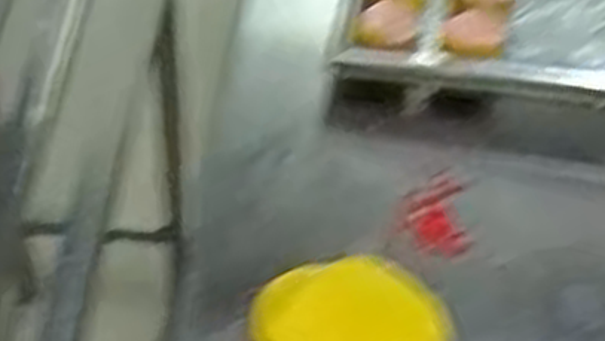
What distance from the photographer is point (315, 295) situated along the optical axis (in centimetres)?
56.7

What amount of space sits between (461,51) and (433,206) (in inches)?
4.11

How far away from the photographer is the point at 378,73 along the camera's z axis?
0.69 meters

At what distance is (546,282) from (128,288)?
0.96 metres

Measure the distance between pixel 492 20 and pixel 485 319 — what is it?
20.0cm

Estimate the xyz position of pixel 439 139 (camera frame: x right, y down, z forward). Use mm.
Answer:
(78, -17, 687)

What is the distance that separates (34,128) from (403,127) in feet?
1.35

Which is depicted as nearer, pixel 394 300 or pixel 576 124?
pixel 394 300

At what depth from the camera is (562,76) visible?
27.08 inches

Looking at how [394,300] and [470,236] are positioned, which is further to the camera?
[470,236]

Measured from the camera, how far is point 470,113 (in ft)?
2.27

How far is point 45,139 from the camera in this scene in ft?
3.26

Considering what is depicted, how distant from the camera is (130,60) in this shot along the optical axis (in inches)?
40.74

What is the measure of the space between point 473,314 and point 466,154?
0.12m

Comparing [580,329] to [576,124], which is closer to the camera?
[580,329]

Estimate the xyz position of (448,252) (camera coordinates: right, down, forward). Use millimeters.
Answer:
(76, 43, 622)

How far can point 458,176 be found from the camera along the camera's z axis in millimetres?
660

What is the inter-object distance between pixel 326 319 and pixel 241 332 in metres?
0.04

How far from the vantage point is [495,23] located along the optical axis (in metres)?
0.71

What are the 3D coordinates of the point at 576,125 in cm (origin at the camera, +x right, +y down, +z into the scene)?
(15.2, -2.4, 67.3)

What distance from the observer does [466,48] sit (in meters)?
0.69
